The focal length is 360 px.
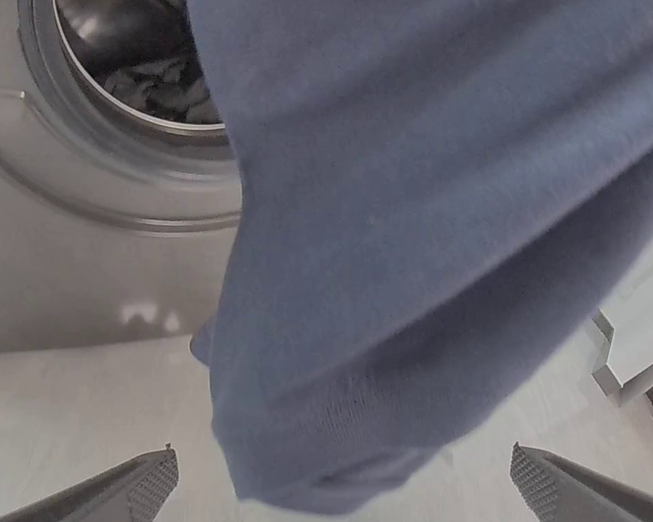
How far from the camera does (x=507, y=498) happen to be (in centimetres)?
64.9

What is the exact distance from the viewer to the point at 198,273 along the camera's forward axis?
439 mm

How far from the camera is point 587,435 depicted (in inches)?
41.55

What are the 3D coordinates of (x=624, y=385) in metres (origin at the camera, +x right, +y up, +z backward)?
(1.498, -0.623, -1.419)

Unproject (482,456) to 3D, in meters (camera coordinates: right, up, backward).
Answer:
(0.350, -0.441, -0.706)

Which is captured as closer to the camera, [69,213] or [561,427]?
[69,213]

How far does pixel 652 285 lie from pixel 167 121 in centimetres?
272.8

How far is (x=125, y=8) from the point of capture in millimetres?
398

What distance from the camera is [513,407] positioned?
0.908 m

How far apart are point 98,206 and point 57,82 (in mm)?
122

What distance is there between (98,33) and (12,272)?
0.347 meters

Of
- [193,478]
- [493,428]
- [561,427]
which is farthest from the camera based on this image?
[561,427]

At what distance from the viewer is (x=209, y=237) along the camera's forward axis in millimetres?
398

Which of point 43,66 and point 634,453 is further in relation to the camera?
point 634,453

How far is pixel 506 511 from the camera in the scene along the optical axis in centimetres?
62.2

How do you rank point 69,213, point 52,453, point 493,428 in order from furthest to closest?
point 493,428
point 52,453
point 69,213

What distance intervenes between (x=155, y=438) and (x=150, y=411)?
0.039 metres

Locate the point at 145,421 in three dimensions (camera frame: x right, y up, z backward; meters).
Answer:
(-0.243, -0.213, -0.427)

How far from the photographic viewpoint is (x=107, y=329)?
432 mm

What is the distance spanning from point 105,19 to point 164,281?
37.3 centimetres

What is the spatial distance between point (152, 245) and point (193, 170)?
0.097 m

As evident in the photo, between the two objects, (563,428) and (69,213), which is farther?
(563,428)

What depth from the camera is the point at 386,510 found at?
509 mm
